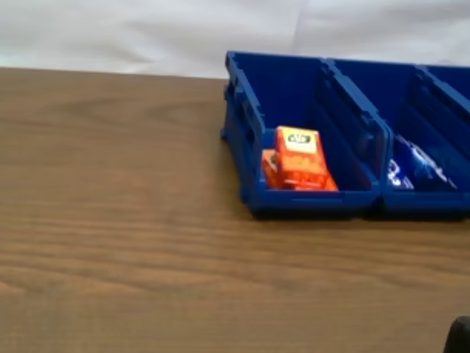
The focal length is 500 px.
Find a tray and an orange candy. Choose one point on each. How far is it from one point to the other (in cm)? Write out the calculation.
Tray: pixel (241, 147), depth ≈ 42.6 cm
Orange candy: pixel (301, 161), depth ≈ 39.4 cm
Difference across the image ≈ 4.6 cm
Depth difference = 42.6 − 39.4 = 3.2 cm
Distance = √(difference across the image² + depth difference²) = √(4.6² + 3.2²) = 5.6 cm
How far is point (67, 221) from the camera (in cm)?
37.4
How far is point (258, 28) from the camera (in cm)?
59.4
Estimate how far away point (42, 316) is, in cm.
29.8
